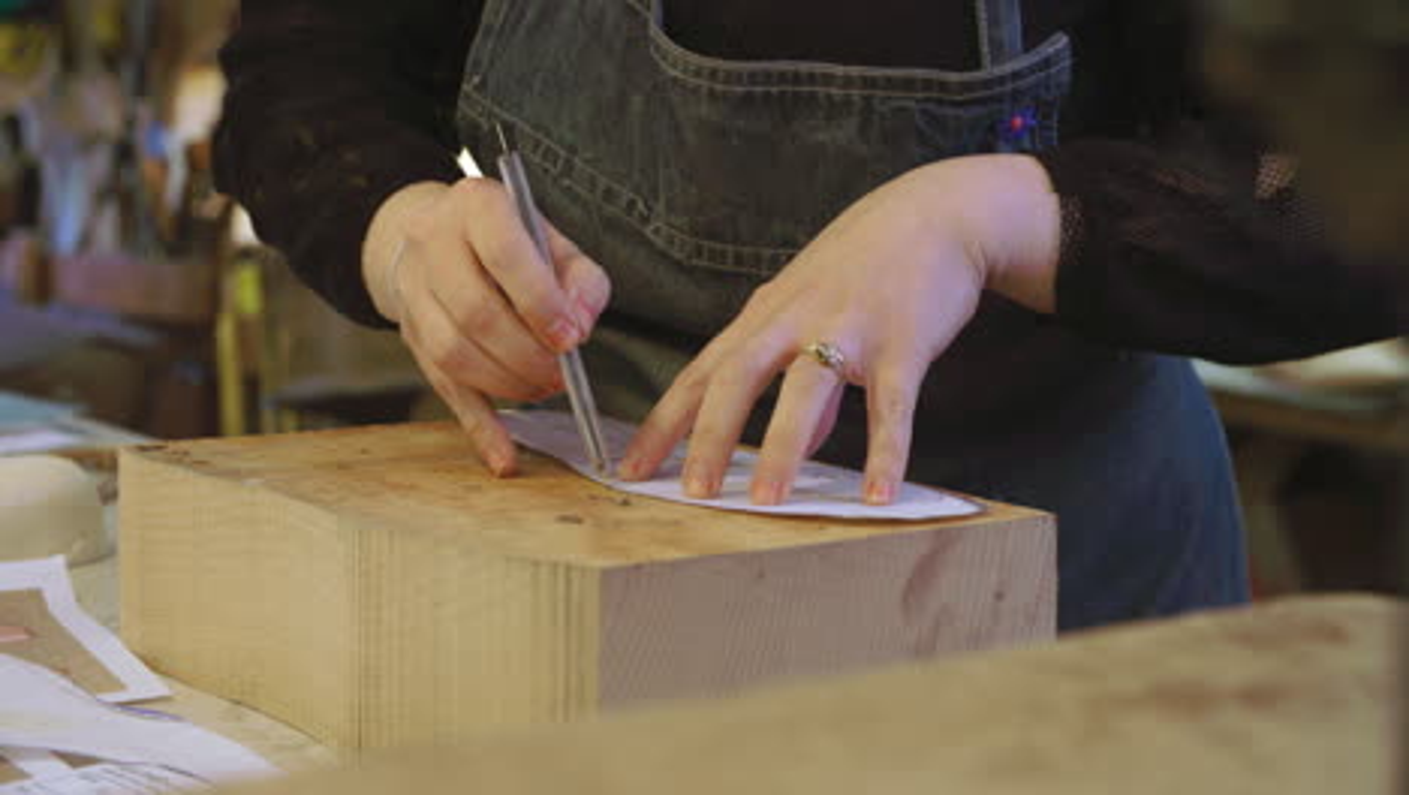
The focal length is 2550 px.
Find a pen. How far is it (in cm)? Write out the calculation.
Position in the image: (570, 356)
Opposite edges: (498, 124), (603, 474)
Size in pixels = sqrt((603 - 498)**2 + (474 - 124)**2) = 365 px
Actual size ~ 14.2 cm
Distance from the camera = focal length * actual size / size in pixels = 2550 * 14.2 / 365 = 99.2 cm
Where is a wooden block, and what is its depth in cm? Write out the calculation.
Position in the image: (519, 588)
Opposite edges: (121, 579), (1052, 606)
Size in pixels = sqrt((1052 - 121)**2 + (606 - 579)**2) = 931 px
Actual size ~ 31.8 cm
Distance from the camera = focal length * actual size / size in pixels = 2550 * 31.8 / 931 = 87.1 cm
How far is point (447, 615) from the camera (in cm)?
85.0
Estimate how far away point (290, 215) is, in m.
1.173
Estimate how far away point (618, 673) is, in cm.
81.2
